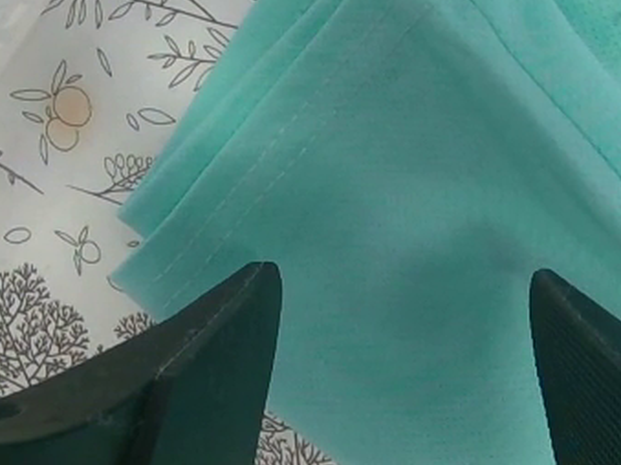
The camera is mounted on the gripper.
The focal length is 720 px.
What's the depth of the spot at pixel 169,185 in this frame? Answer in mm. Just the number.
176
Find the distance between the spot at pixel 490,97 and the camera. Answer in mm. Just the number.
149
Tell me whether the spot at pixel 347,61 is closer to the camera than the spot at pixel 55,321. Answer yes or no.
Yes.
Which is the far one, the spot at pixel 557,125 or the spot at pixel 15,202?
spot at pixel 15,202
Would you say the spot at pixel 541,43 lies more than 260 mm from where the camera is? Answer yes or no.
No.
